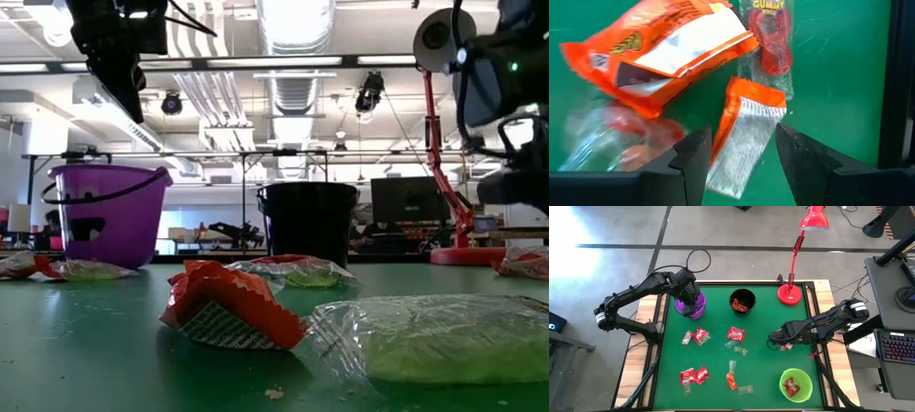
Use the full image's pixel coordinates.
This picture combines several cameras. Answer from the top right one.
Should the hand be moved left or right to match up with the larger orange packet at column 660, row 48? The larger orange packet at column 660, row 48? left.
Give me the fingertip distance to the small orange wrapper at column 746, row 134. 0.3cm, roughly.
